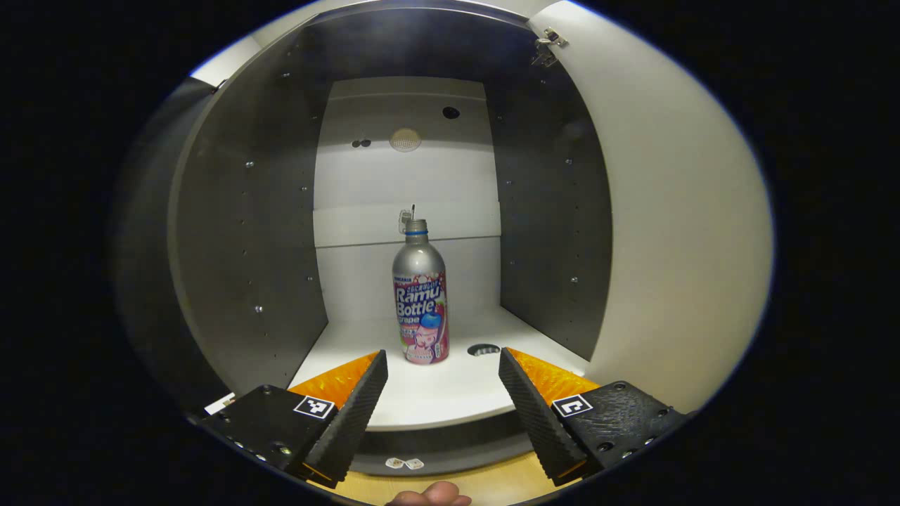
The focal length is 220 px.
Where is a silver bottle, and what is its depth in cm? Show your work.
Pixel: (420, 302)
Opposite edges: (393, 287), (445, 284)
Apparent span = sqrt((445 - 393)^2 + (287 - 284)^2) = 52 px
Physical span ≈ 5.5 cm
Depth = focal length * physical span / apparent span = 220 * 5.5 / 52 = 23.3 cm
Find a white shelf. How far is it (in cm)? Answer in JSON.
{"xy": [436, 397], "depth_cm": 17.6}
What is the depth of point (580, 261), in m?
0.221
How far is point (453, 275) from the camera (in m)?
0.394
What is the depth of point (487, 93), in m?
0.368
